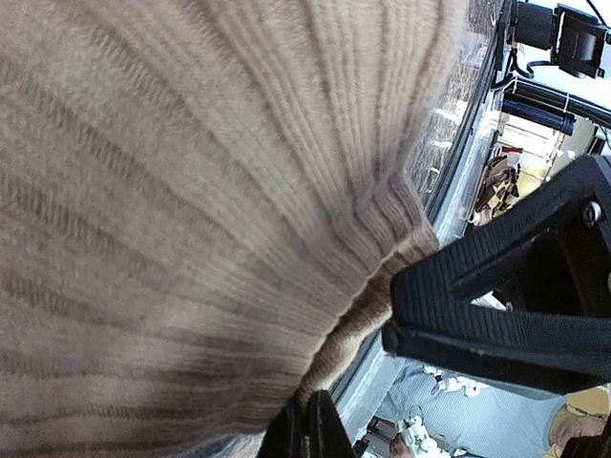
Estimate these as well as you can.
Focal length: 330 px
how far behind the point at (434, 341), depth-wise, is the point at (499, 31), in inches?
Answer: 7.7 inches
Which has the larger depth value, the point at (458, 165) or the point at (79, 250)?
Answer: the point at (458, 165)
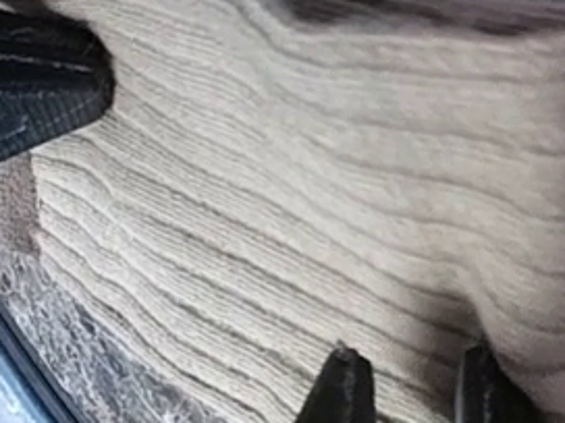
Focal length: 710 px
how far behind the point at (96, 135), depth-wise, is the point at (181, 388), in inches?
Answer: 1.3 inches
Which has the larger depth value, the point at (148, 187) or the point at (279, 264)?
Answer: the point at (148, 187)
